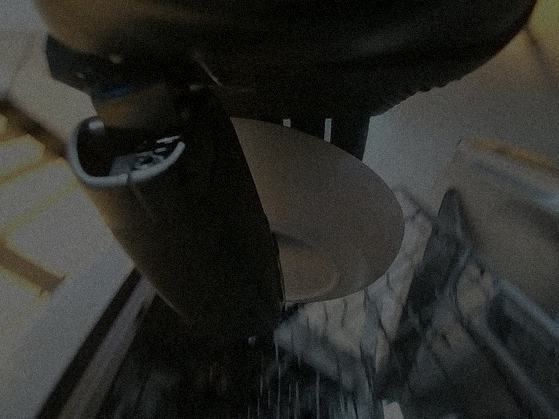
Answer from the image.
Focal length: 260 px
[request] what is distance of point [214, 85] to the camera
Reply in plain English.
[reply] It's about 61 mm away.
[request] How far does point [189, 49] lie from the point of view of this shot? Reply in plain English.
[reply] Depth: 50 mm.
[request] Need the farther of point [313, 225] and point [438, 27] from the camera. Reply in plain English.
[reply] Point [313, 225], by depth.
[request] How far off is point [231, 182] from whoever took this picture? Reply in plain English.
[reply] 60 mm from the camera.
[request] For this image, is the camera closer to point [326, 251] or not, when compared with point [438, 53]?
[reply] No
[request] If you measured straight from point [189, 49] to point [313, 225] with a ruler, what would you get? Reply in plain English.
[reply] Estimated: 80 mm.
